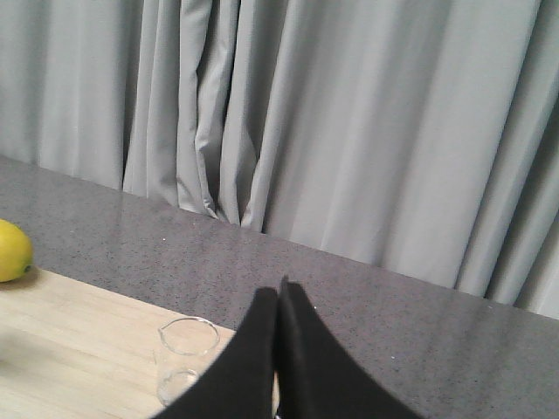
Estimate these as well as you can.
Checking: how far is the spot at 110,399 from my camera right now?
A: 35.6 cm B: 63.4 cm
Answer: A
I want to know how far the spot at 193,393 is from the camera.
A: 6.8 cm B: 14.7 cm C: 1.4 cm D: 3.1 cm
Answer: A
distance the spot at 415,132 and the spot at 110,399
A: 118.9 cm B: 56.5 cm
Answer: B
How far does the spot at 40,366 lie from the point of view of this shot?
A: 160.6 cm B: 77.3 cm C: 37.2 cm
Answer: C
